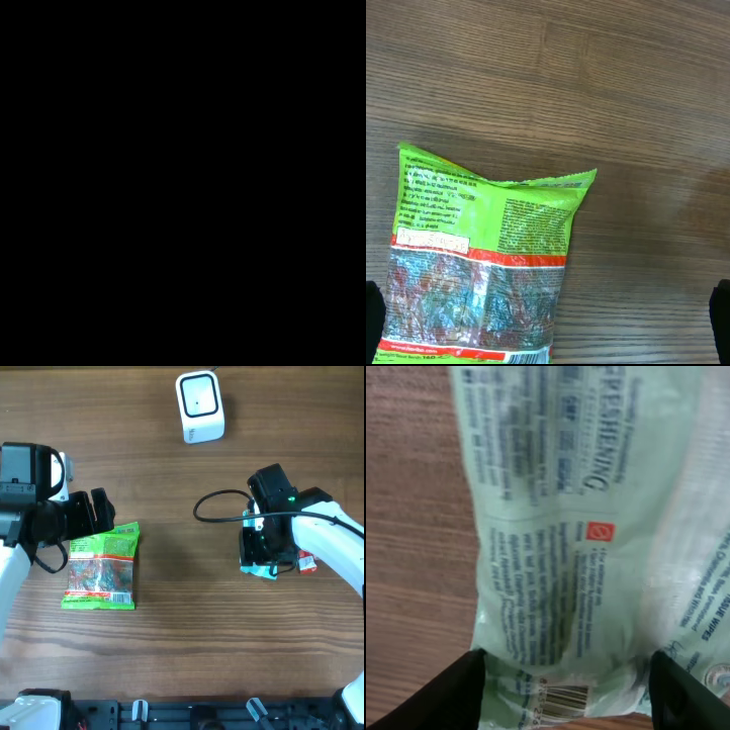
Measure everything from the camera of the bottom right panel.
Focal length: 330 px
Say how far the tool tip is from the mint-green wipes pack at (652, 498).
53 millimeters

